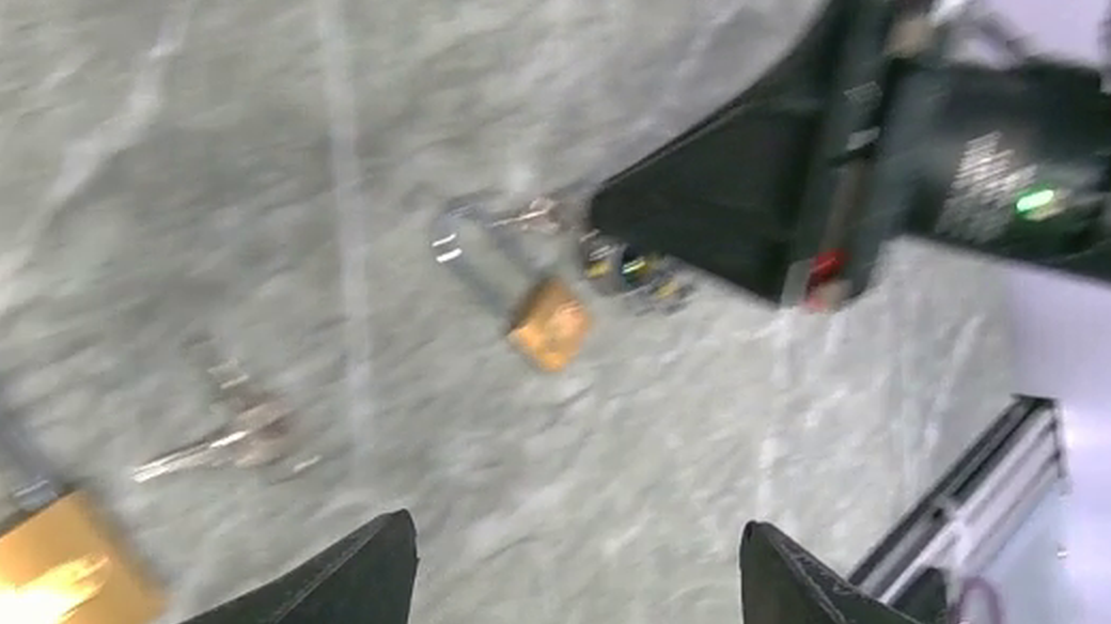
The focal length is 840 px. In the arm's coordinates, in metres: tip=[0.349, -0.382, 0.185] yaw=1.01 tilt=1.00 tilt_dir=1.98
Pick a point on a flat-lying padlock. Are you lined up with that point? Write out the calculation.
Flat-lying padlock: at (550, 323)
Where the gripper would land if lowered vertically: (263, 442)
Gap right in the image ≈ 0.106 m
Gap up in the image ≈ 0.040 m
Image right, in the arm's axes = (cos(yaw), sin(yaw)) = (cos(1.01), sin(1.01)) = (0.532, 0.847)
Image up, in the arm's axes = (-sin(yaw), cos(yaw)) = (-0.847, 0.532)
Move = gap right × image right + gap up × image up = 0.106 × (0.532, 0.847) + 0.040 × (-0.847, 0.532) = (0.023, 0.111) m
Target = tip + move = (0.349, -0.382) + (0.023, 0.111) = (0.372, -0.271) m
Distance to move = √(0.023² + 0.111²) = 0.113 m
Lined up (within 0.02 m)? 0.113 ≥ 0.02, so no
